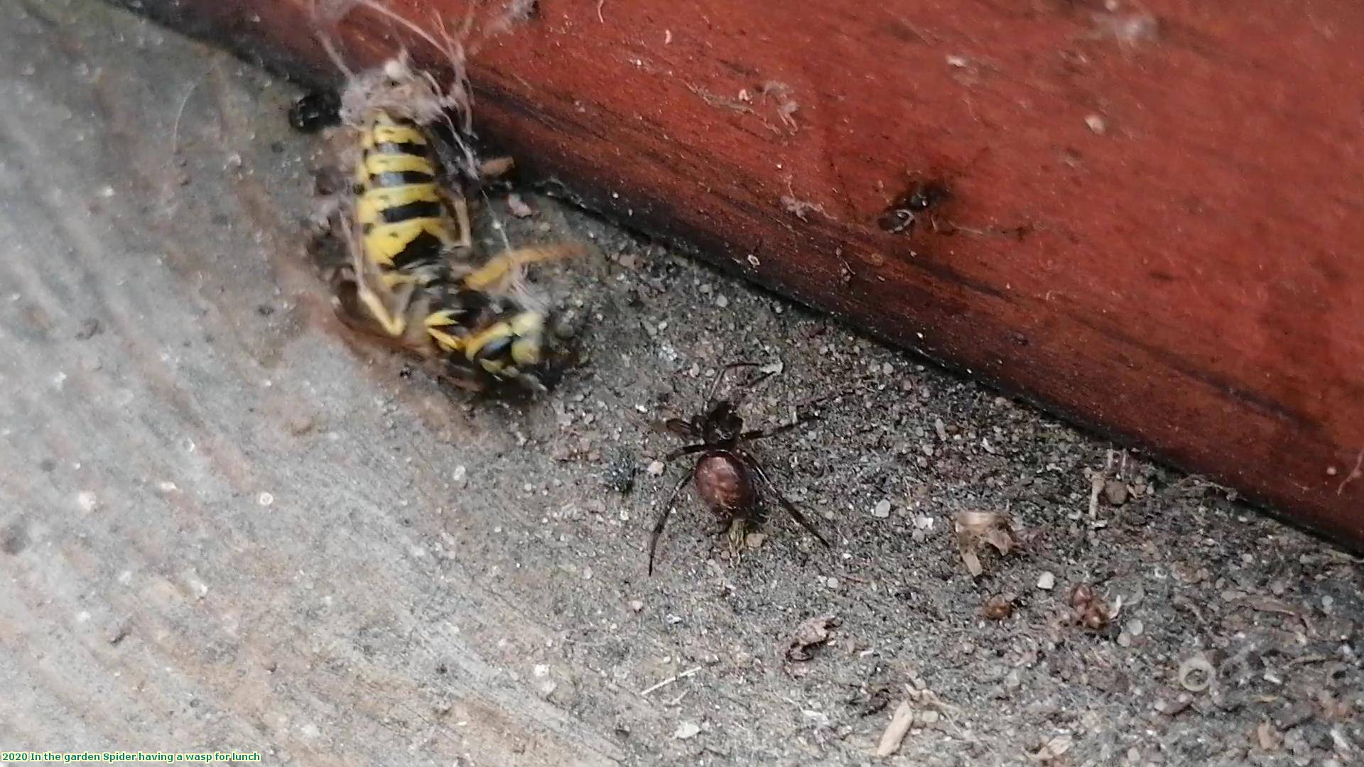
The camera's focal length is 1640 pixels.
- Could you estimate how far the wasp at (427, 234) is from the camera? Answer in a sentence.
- I'd say 2.9 inches.
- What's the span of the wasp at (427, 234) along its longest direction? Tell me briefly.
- Somewhere around 0.6 inches.
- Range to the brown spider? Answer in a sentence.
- I'd estimate 2.7 inches.
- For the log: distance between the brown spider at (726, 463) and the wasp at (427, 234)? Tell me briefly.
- Around 0.7 inches, point to point.
